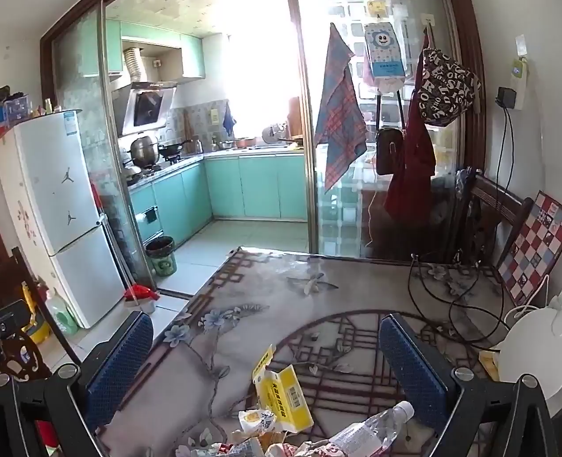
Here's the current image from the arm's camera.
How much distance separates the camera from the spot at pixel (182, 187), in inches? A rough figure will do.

~99 in

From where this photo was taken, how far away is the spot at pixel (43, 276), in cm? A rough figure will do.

~134 cm

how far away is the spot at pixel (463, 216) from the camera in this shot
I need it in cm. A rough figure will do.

~91 cm

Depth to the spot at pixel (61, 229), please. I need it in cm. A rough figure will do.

~127 cm

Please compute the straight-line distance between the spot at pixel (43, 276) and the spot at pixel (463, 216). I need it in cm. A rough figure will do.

~244 cm

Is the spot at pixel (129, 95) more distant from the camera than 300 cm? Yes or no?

no

